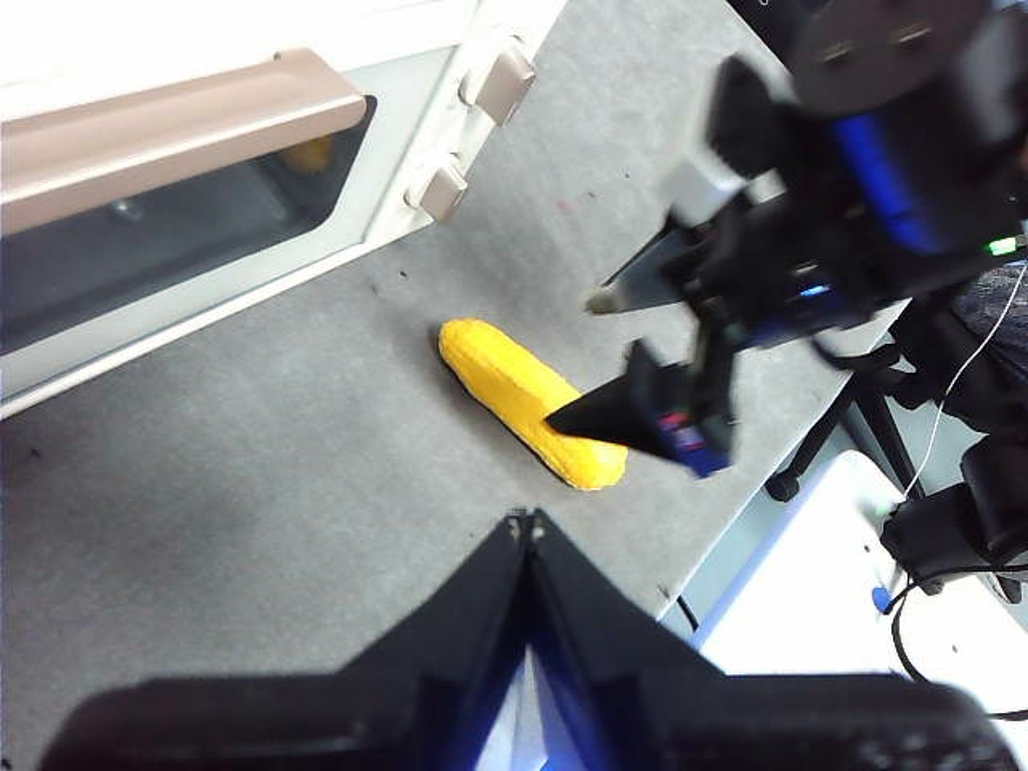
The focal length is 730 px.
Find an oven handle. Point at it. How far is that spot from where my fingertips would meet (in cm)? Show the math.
Where the fingertips would meet: pixel (531, 561), depth ≈ 12.3 cm
Oven handle: pixel (161, 138), depth ≈ 18.5 cm
Forward = object depth - fingertip depth = 18.5 - 12.3 = 6.2 cm
Right of the fingertips ≈ -9.3 cm
Down from the fingertips ≈ -9.2 cm
Distance = sqrt(forward^2 + right^2 + down^2) = sqrt(6.2^2 + (-9.3)^2 + (-9.2)^2) = 14.5 cm
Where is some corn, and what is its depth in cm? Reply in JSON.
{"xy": [524, 400], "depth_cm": 41.0}
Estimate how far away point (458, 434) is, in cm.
41.4
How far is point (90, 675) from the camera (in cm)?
28.6
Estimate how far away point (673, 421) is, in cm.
29.7
